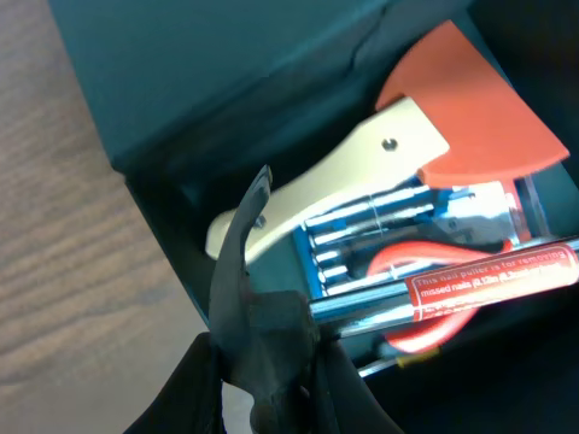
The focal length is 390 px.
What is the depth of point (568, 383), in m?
0.168
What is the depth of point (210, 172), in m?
0.217
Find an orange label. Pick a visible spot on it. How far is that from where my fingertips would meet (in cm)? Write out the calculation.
Where the fingertips would meet: at (267, 356), depth: about 9.5 cm
Orange label: at (506, 276), depth: about 8.7 cm
Forward = object depth - fingertip depth = 8.7 - 9.5 = -0.8 cm
Right of the fingertips: about 5.4 cm
Down from the fingertips: about -2.0 cm
Total distance = sqrt(forward^2 + right^2 + down^2) = sqrt((-0.8)^2 + 5.4^2 + (-2.0)^2) = 5.8 cm
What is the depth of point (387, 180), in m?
0.196
